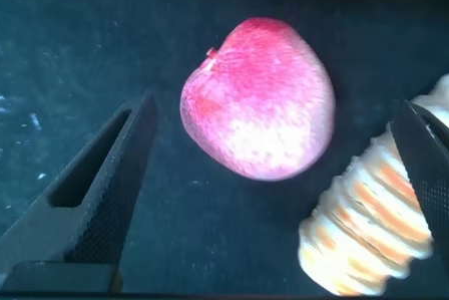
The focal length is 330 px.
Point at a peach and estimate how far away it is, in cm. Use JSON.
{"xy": [260, 98], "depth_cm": 12.1}
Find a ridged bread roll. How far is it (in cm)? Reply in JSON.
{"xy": [402, 210], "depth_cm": 16.0}
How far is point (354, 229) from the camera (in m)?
0.172
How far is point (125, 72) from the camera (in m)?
0.184
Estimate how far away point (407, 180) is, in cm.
15.8
